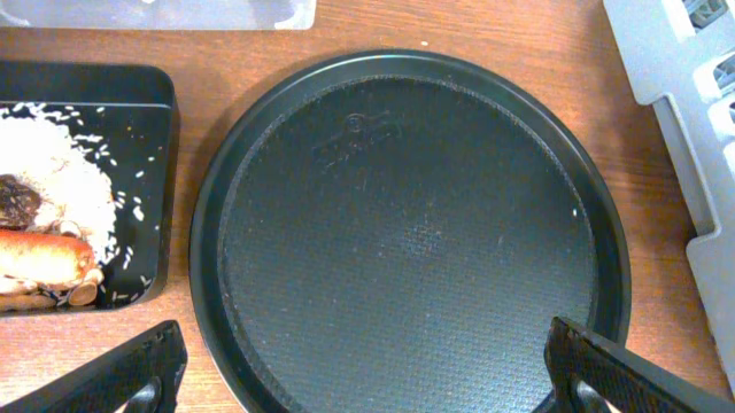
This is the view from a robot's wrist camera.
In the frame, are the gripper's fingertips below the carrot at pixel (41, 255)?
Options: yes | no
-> yes
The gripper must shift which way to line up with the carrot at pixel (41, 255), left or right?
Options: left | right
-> left
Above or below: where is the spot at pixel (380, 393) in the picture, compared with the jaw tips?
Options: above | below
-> below
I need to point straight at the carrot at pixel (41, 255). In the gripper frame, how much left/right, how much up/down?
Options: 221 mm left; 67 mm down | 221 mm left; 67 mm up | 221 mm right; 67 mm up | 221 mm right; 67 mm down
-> 221 mm left; 67 mm down
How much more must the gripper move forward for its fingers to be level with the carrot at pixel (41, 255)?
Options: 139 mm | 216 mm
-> 139 mm
